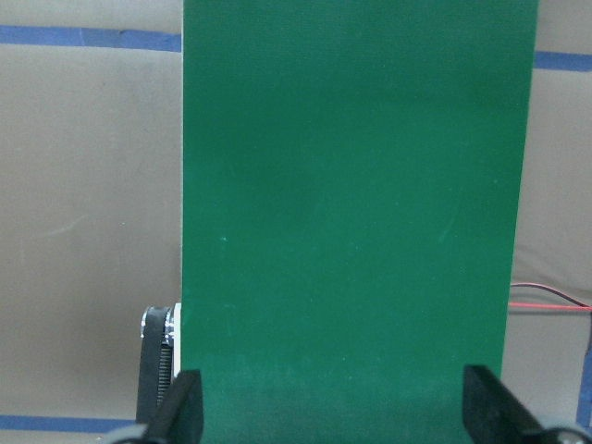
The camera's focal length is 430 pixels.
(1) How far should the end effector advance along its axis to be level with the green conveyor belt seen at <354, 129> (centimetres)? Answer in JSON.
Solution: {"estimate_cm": 3.6}
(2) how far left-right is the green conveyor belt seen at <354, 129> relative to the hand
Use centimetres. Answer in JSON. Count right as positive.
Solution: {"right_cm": 1.3}
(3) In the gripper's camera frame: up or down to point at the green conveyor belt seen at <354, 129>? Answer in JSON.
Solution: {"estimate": "up"}
